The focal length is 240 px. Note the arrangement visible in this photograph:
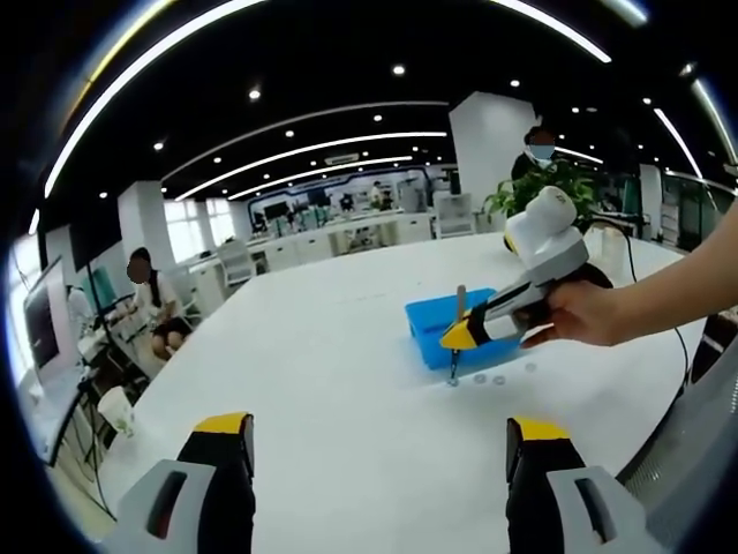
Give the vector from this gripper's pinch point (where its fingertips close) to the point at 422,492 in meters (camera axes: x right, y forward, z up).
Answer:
(0.031, 0.048, -0.108)

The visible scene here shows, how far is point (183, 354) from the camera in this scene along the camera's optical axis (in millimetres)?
442

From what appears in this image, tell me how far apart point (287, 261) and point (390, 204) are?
319.5 centimetres

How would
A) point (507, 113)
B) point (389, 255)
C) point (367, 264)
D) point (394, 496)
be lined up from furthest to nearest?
point (507, 113), point (389, 255), point (367, 264), point (394, 496)

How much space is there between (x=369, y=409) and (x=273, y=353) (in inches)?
9.32

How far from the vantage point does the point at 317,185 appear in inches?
195.74

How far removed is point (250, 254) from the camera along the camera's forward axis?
2.566 m

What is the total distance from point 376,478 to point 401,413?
0.087 metres

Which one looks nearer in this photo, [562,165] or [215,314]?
[562,165]

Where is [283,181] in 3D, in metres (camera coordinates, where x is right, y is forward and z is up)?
(-2.303, 4.765, 2.739)

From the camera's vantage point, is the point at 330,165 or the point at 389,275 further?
the point at 330,165

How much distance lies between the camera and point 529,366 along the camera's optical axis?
28.2 centimetres

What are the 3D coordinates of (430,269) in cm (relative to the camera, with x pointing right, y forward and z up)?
(14.4, 73.2, 9.7)

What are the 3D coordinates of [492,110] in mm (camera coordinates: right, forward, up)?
(1462, 2270, 2558)

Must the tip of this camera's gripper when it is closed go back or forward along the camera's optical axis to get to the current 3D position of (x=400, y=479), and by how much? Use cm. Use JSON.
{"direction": "forward", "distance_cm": 6.5}

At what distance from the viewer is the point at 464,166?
3.216 meters

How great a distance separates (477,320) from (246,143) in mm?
4741

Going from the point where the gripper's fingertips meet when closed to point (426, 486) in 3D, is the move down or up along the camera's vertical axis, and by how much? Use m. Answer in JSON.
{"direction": "down", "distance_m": 0.105}

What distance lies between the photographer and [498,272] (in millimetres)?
620

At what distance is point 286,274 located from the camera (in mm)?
984

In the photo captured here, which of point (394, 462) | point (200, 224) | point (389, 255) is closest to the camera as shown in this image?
point (394, 462)

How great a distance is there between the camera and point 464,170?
10.613 ft

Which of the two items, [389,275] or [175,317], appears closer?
[389,275]

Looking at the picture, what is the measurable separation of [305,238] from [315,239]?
120mm

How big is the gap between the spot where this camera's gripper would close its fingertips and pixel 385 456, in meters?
0.132

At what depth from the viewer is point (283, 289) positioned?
787mm

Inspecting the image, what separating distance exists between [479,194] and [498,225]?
0.873 metres
